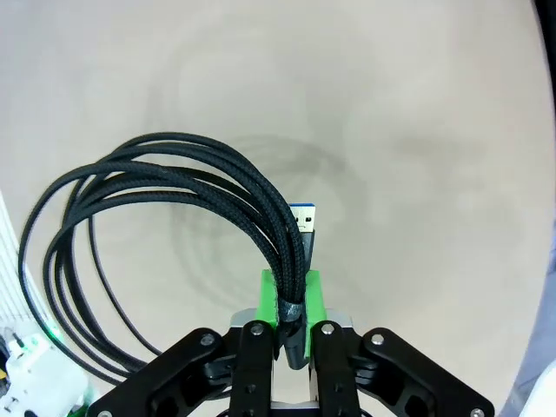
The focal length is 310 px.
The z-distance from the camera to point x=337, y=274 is 272 mm.
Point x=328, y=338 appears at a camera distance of 99 mm.
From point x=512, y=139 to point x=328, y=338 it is 273 mm.
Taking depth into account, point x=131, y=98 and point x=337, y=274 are 232 mm apart.
